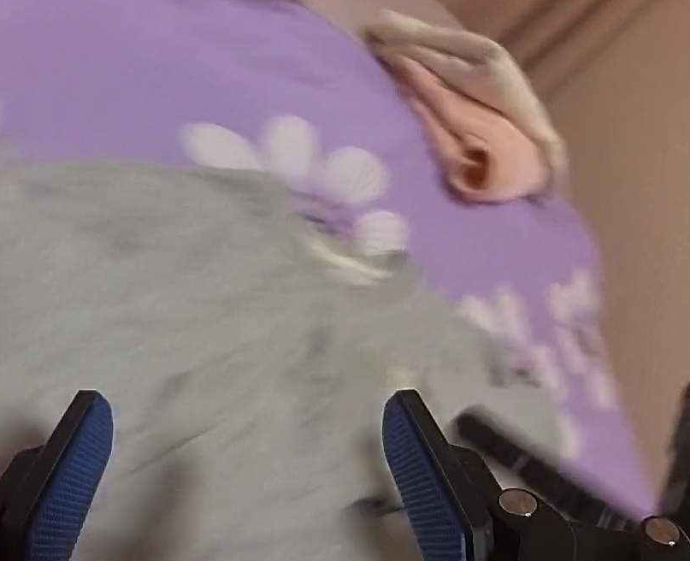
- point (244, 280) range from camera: 12 in
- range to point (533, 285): 26 in
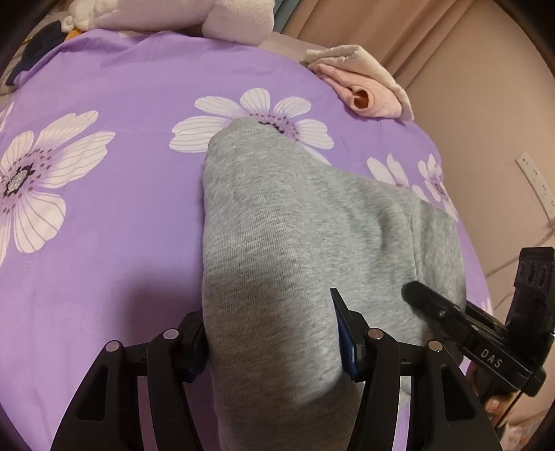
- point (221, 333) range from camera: 3 in
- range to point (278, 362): 3 in
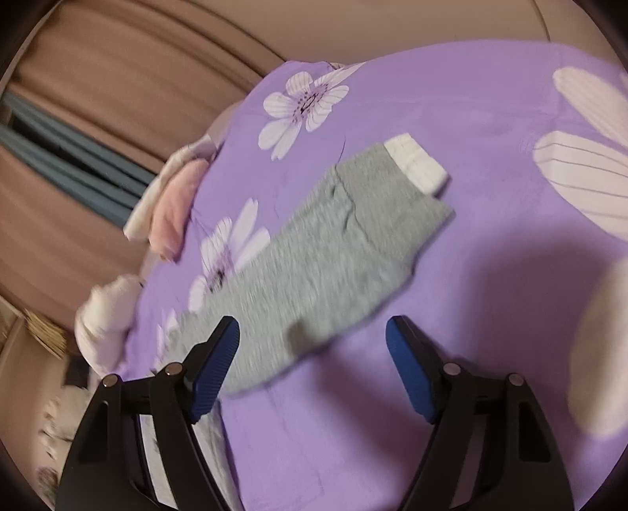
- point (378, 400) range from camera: 4 in
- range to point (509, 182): 3 in
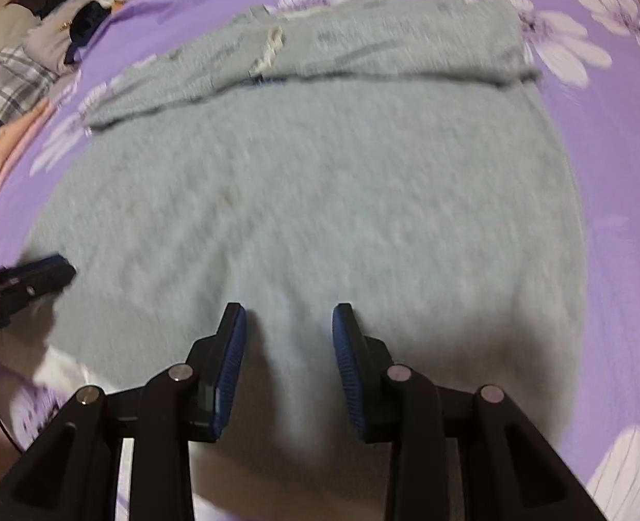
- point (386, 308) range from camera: 5 in
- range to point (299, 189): 6 in
